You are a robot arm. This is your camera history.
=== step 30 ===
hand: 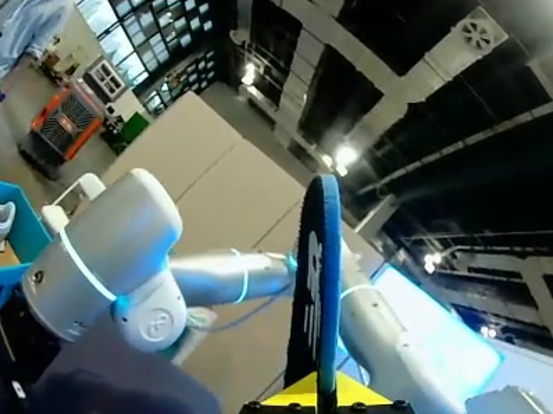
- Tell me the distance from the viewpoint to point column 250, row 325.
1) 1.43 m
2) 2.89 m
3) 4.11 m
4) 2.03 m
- 4) 2.03 m
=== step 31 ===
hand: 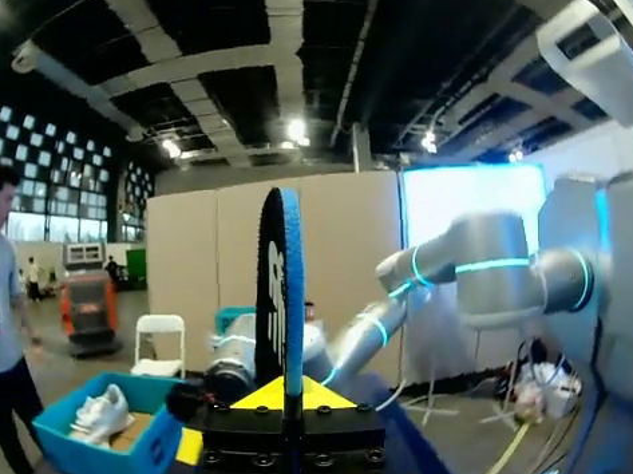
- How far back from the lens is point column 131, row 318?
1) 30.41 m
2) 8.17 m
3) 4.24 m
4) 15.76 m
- 3) 4.24 m
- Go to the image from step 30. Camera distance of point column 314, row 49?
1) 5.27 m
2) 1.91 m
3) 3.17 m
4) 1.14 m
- 1) 5.27 m
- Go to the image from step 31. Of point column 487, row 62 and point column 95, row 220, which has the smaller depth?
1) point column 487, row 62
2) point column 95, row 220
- 1) point column 487, row 62
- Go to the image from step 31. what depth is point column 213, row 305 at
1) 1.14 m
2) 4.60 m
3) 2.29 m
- 3) 2.29 m
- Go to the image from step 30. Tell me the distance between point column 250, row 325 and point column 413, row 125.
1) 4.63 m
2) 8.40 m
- 1) 4.63 m
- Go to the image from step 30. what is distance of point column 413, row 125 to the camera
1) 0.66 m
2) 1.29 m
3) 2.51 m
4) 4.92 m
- 4) 4.92 m
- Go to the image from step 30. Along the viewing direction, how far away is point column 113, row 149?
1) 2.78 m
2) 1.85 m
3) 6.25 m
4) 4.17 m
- 3) 6.25 m
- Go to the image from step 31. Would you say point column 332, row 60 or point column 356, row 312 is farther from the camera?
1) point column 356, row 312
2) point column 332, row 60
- 2) point column 332, row 60
